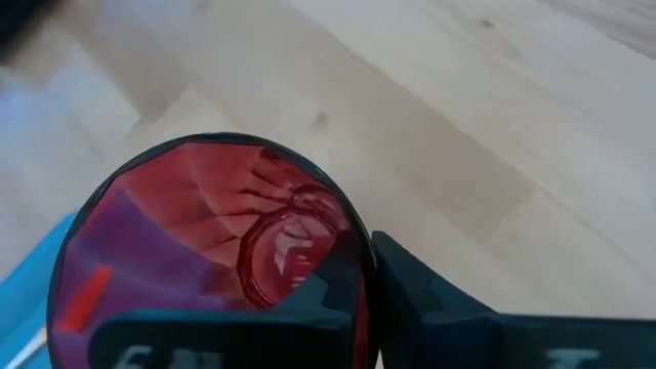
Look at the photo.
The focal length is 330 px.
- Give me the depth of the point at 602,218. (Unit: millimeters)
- 167 millimeters
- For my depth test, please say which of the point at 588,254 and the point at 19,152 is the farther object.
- the point at 19,152
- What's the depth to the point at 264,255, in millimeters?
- 119 millimeters
